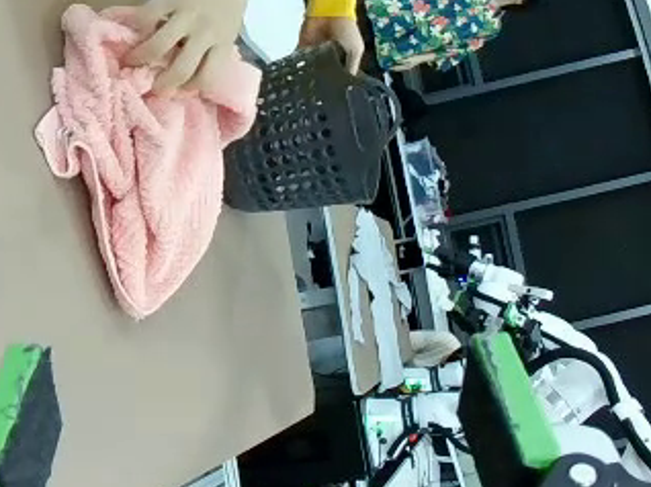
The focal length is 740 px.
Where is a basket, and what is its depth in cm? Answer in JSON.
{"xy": [328, 119], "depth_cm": 92.4}
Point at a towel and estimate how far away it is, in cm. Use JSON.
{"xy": [146, 150], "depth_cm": 69.9}
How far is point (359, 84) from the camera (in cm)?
93.7
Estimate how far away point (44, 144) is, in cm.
62.9
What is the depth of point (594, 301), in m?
3.999
